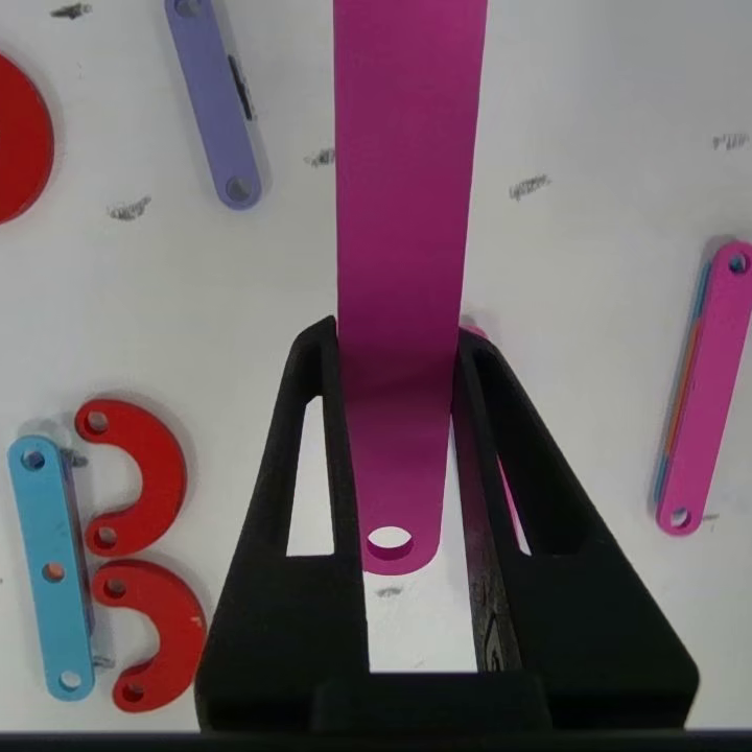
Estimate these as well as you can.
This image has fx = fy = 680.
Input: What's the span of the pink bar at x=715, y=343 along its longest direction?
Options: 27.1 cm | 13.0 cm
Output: 13.0 cm
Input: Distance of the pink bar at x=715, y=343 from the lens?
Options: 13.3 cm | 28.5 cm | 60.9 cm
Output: 28.5 cm
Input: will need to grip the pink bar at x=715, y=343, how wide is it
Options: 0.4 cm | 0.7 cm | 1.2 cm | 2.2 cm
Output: 2.2 cm
